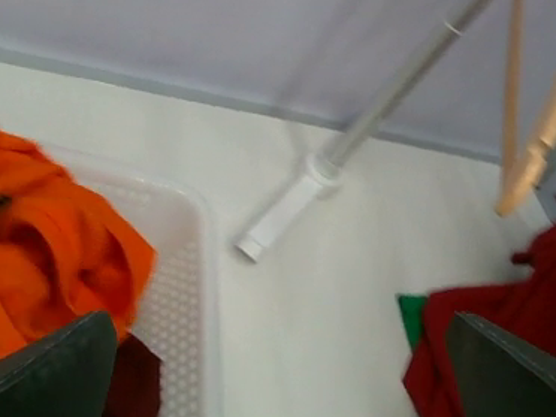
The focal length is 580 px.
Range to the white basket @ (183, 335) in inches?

17.3 inches.

